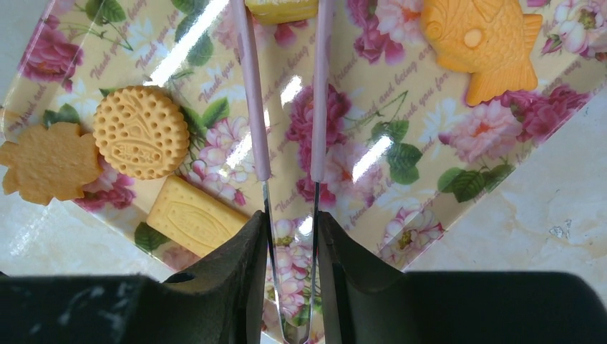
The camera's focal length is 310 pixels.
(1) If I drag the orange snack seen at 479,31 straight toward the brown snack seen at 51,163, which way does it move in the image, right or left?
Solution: Left
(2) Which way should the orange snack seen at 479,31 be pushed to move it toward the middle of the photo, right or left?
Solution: Left
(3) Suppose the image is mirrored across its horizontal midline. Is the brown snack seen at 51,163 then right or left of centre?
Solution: Left
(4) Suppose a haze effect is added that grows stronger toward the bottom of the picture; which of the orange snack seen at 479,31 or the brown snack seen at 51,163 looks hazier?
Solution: The brown snack
